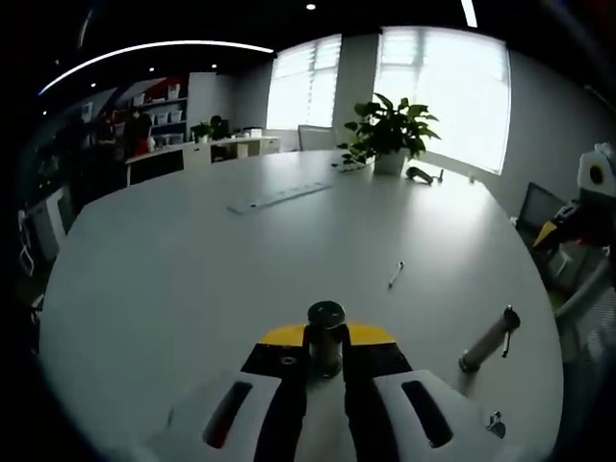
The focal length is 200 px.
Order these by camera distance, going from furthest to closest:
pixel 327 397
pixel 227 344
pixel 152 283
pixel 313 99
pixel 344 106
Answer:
1. pixel 313 99
2. pixel 344 106
3. pixel 152 283
4. pixel 227 344
5. pixel 327 397

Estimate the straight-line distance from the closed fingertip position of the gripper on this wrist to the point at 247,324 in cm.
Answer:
8.1

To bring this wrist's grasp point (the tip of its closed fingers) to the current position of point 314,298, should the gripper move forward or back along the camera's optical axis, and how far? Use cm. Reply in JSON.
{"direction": "forward", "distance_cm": 7.8}

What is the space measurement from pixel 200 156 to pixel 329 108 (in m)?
2.054

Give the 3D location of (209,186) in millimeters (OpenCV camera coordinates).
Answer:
(-305, -133, 483)

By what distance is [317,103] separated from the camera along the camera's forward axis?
9.441 ft

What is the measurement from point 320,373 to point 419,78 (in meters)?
2.843

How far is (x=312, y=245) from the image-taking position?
0.276m

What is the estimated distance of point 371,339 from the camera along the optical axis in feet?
0.295

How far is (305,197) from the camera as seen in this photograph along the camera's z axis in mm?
444

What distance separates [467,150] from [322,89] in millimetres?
2359

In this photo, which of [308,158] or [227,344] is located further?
[308,158]

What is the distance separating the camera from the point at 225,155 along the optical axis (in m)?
3.355

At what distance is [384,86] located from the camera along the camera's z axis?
6.781 ft

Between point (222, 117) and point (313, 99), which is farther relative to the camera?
point (222, 117)

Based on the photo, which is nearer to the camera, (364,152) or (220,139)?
(364,152)

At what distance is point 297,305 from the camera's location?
0.603 ft

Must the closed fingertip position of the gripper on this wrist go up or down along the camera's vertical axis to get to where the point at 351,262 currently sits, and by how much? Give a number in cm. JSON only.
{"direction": "up", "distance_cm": 2.5}

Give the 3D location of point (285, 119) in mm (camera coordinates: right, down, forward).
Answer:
(-699, -2210, 3422)

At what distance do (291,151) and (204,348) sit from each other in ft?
12.601

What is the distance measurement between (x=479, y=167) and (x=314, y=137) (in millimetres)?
1832

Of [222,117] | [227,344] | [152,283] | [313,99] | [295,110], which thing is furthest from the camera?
[222,117]

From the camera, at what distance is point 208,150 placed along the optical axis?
227.3 cm

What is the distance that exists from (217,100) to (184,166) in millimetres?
3151

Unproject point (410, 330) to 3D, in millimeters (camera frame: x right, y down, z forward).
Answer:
(82, 89, 162)

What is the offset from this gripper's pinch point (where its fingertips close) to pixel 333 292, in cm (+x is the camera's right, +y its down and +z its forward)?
(0.8, 0.0, 8.8)

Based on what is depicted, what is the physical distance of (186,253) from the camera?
0.228m
